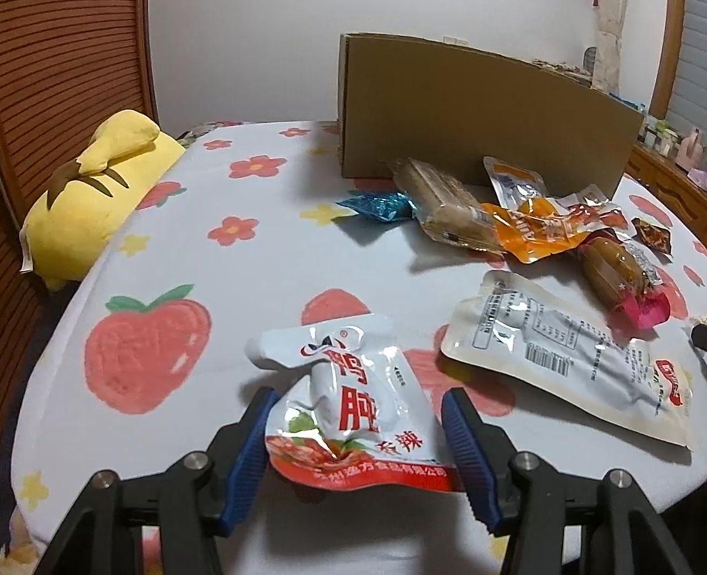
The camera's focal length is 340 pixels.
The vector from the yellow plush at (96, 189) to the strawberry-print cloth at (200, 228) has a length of 34.8 cm.
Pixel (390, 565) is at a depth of 8.5 cm.
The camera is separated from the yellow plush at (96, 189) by 38.8 cm.
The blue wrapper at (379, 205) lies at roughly 21.4 cm from the camera.
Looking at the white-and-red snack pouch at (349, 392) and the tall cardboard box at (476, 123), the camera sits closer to the white-and-red snack pouch.
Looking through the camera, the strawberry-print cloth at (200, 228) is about 22.1 cm away.
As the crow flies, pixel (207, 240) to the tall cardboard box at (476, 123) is 22.4 cm.
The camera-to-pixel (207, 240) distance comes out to 21.0 cm.
